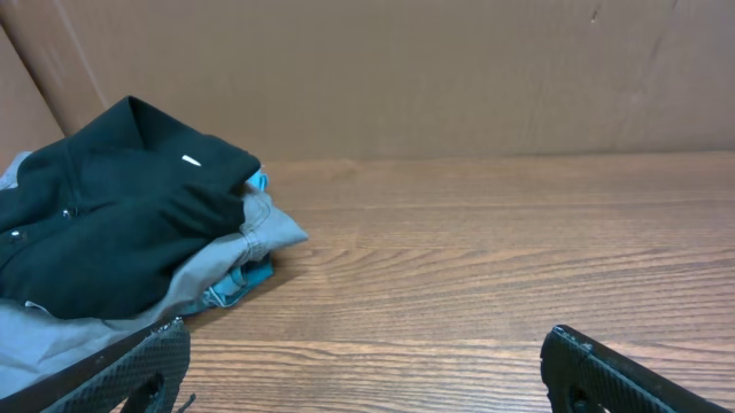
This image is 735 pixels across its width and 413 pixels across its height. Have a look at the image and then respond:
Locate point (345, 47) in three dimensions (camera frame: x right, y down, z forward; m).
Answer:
(-0.033, -0.221, 0.514)

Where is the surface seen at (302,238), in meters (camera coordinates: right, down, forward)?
(-0.062, 0.028, 0.347)

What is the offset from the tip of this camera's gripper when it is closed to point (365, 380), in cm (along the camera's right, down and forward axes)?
(-0.1, 9.1, 17.3)

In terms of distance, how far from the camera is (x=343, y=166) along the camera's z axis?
0.594 meters

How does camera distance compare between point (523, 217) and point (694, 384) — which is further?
point (523, 217)

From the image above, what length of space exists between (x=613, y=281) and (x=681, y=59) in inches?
15.16

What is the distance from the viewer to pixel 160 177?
31.6cm

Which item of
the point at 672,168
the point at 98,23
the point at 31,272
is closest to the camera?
the point at 31,272

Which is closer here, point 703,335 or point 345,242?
point 703,335

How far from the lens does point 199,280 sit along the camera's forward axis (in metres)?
0.290

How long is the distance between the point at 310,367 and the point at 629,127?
1.951ft

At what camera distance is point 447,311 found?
1.057 ft

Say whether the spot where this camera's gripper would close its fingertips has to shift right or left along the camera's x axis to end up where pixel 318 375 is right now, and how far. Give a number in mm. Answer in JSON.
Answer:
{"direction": "left", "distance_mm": 36}

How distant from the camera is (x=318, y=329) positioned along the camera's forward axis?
0.311 m

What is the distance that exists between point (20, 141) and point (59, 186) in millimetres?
373

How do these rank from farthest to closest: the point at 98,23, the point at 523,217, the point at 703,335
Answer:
the point at 98,23
the point at 523,217
the point at 703,335

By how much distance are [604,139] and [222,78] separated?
0.598 m

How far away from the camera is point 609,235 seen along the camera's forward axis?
1.337ft

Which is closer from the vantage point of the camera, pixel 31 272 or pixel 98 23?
pixel 31 272

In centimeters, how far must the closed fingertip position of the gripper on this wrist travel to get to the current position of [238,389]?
21.7

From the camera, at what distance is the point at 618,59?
0.515 m

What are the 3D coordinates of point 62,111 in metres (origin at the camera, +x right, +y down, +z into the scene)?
(-0.486, -0.152, 0.585)

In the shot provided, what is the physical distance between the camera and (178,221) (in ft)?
0.933

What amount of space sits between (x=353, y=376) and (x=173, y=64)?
1.641 feet

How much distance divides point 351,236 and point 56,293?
10.33 inches

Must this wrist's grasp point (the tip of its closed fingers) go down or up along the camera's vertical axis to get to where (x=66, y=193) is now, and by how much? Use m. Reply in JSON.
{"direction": "up", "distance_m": 0.046}

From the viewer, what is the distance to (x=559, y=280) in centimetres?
34.9
